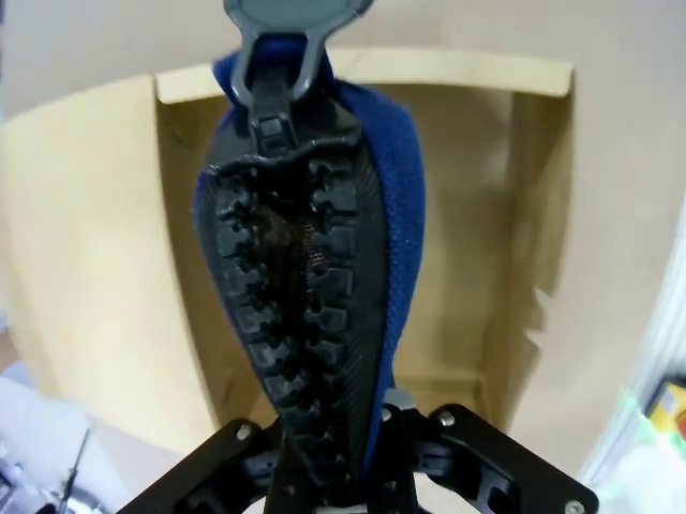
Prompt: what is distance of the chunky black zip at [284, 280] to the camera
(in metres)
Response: Depth: 0.074 meters.

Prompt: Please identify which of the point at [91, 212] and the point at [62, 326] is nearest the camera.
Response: The closer one is the point at [91, 212].

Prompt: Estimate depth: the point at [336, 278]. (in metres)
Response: The point at [336, 278] sits about 0.072 meters away.

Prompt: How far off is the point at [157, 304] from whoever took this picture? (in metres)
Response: Around 0.192 meters.

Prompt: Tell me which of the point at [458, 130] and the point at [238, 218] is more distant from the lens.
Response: The more distant is the point at [458, 130].

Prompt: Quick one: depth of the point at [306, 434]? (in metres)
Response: The depth is 0.077 meters.

